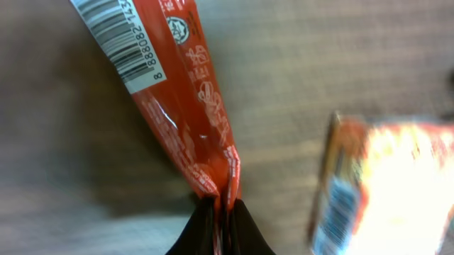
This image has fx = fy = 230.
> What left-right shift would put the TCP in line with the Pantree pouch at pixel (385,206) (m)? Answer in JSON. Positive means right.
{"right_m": 0.064}
